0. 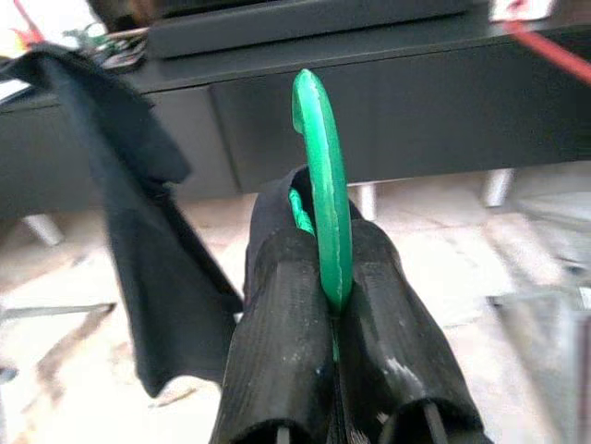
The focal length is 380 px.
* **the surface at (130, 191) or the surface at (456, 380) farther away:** The surface at (130, 191).
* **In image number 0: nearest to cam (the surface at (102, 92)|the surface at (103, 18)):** The surface at (102, 92).
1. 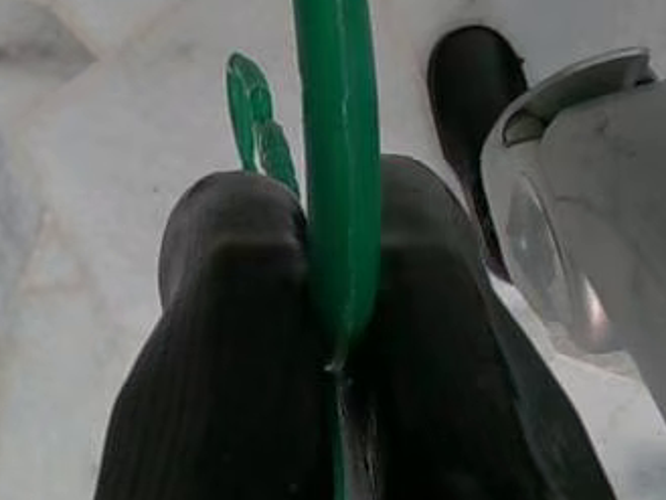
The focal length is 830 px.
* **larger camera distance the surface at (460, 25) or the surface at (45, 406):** The surface at (45, 406).
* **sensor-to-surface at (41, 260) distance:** 67 cm.
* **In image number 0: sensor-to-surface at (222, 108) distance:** 86 cm.
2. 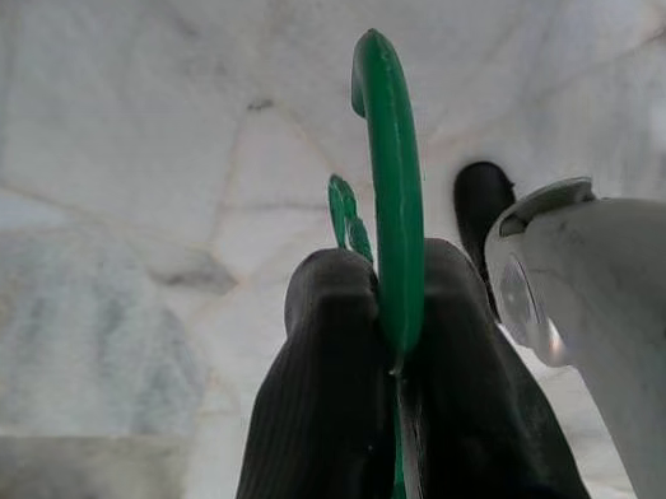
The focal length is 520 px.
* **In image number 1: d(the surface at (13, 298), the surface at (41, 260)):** 4 cm.
